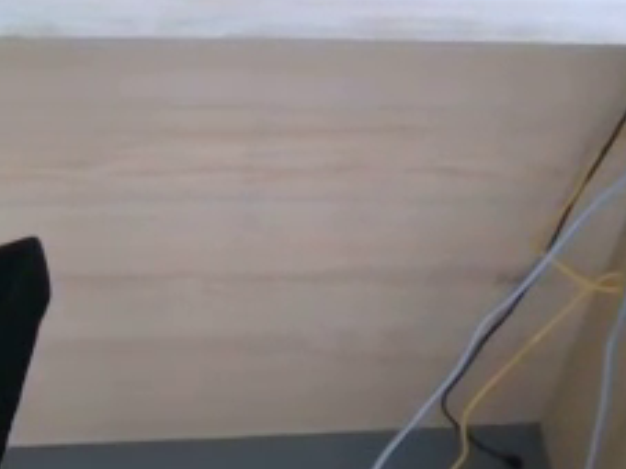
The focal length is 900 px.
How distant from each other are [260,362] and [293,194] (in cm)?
26.8

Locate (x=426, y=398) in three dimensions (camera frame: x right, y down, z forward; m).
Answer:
(0.151, 0.220, 1.183)

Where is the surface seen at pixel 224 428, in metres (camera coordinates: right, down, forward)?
(-0.113, 0.262, 1.194)

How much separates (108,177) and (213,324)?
9.32 inches

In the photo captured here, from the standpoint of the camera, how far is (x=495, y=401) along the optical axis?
1197mm

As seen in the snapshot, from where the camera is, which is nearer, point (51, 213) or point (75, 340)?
point (51, 213)

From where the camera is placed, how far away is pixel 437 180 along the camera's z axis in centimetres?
92.9

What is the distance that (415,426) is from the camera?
1221mm

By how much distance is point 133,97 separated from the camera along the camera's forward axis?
0.830m

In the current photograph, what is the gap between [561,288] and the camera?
104.8 centimetres

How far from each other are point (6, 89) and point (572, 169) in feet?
1.790

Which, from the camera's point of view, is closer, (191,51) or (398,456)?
(191,51)

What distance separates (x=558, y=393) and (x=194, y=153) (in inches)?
23.43

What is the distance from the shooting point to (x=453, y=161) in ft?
2.995

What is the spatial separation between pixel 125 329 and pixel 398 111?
1.329 feet

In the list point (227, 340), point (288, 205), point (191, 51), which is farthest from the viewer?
point (227, 340)

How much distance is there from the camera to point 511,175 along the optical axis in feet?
3.051

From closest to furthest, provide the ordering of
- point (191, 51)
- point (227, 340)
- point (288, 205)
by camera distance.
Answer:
point (191, 51)
point (288, 205)
point (227, 340)

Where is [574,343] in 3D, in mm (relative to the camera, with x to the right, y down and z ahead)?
(326, 139, 1117)

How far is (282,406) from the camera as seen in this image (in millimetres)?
1170

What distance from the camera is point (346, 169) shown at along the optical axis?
0.910 m

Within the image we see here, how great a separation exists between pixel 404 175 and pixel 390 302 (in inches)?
7.46

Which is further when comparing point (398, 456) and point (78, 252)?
point (398, 456)
